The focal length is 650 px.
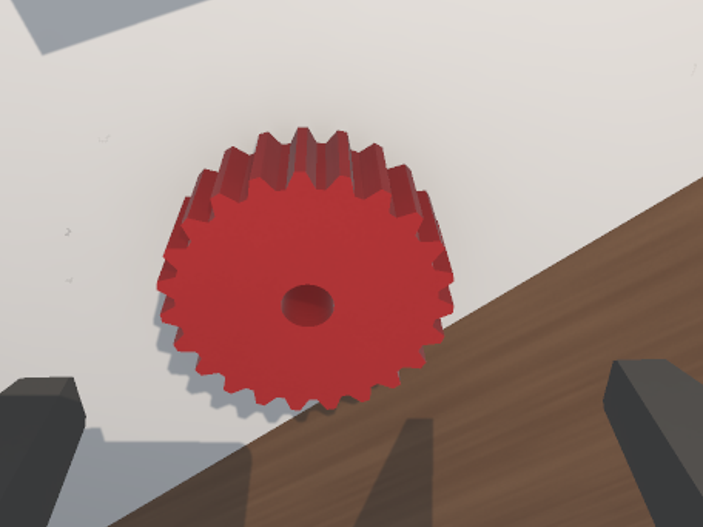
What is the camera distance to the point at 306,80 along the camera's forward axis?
10.8cm

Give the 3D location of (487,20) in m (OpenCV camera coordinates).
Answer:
(0.022, -0.039, 0.104)

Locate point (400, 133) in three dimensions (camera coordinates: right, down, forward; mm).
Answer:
(8, -23, 114)

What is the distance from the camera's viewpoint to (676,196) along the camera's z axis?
0.12m

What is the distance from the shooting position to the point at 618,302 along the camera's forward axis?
0.14 meters

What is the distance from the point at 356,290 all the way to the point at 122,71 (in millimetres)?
52

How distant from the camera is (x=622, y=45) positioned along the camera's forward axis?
0.11 meters

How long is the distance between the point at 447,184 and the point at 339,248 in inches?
1.06

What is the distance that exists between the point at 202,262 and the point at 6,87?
0.04 meters

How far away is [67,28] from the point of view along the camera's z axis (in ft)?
0.34

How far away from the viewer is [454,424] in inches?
6.12

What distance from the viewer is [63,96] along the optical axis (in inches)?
4.25

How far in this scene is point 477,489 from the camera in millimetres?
169

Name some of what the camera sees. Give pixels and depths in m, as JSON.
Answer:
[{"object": "gear", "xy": [306, 244], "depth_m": 0.105}]

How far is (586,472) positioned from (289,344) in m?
0.10
